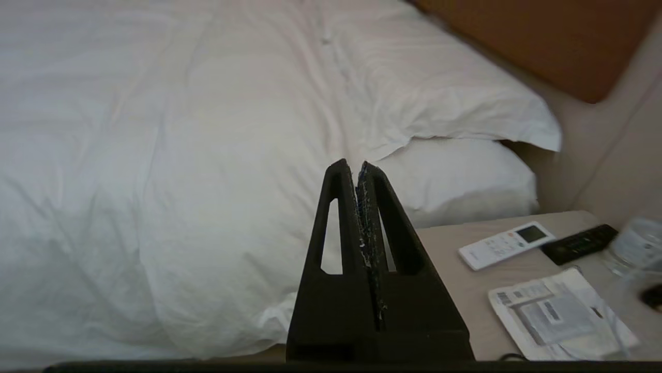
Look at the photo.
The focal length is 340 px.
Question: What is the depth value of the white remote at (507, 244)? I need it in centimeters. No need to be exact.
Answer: 62 cm

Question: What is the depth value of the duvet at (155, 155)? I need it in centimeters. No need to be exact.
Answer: 61 cm

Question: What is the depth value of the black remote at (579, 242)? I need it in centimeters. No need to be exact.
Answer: 63 cm

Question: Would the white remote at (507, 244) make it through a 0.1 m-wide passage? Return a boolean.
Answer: true

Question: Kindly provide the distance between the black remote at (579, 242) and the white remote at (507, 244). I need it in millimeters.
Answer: 144 mm

